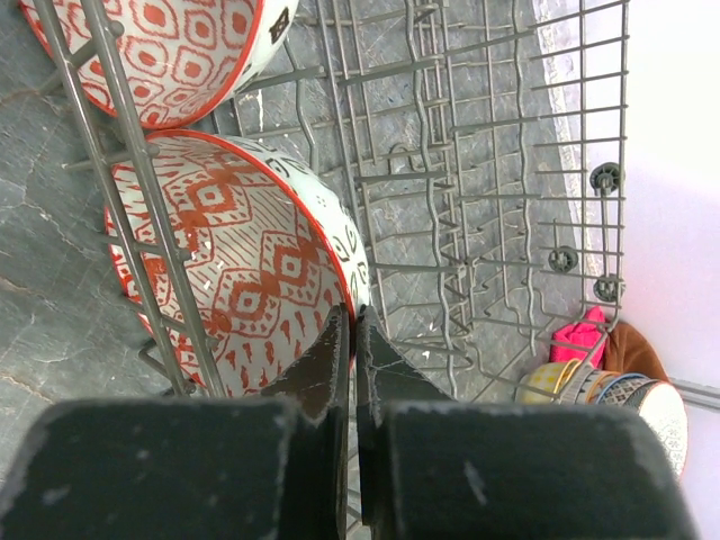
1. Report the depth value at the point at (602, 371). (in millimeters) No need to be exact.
494 mm.
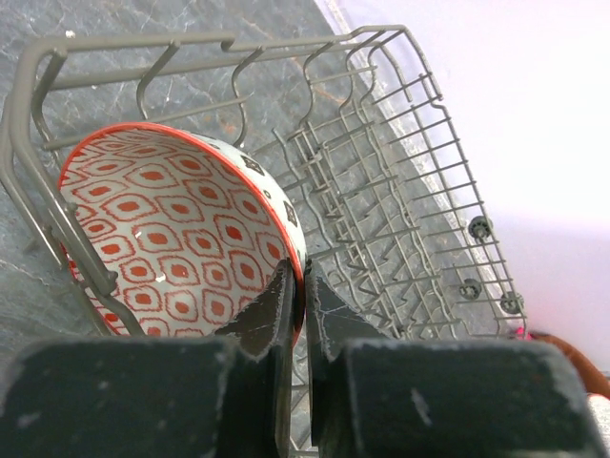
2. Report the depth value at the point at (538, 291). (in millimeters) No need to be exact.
674 mm.
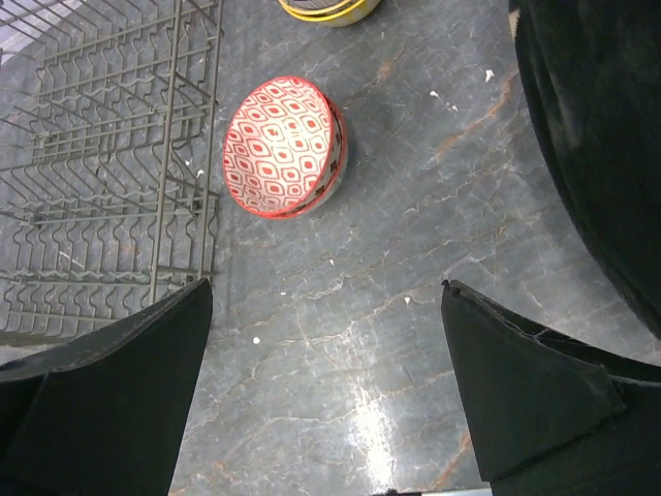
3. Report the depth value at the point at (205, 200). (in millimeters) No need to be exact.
409 mm.
